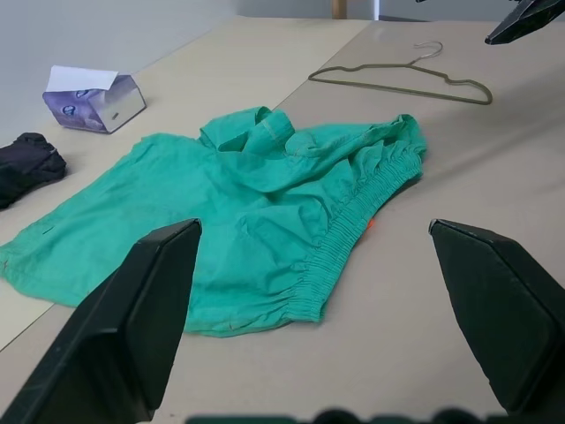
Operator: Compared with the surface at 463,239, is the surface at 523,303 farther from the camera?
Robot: No.
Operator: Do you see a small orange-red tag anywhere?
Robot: Yes.
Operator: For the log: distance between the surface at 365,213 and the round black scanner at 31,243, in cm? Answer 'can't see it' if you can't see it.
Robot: can't see it
